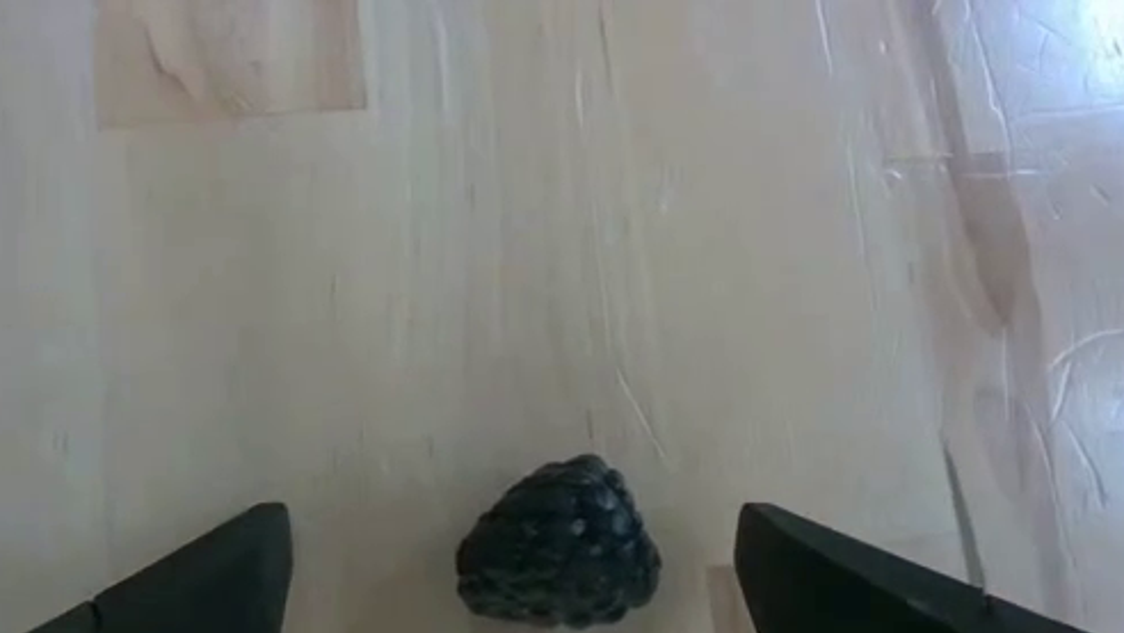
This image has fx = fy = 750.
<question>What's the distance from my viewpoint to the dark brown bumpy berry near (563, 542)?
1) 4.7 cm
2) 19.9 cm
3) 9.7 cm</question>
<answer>3</answer>
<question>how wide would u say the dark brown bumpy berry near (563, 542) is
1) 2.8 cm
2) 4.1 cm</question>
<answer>1</answer>
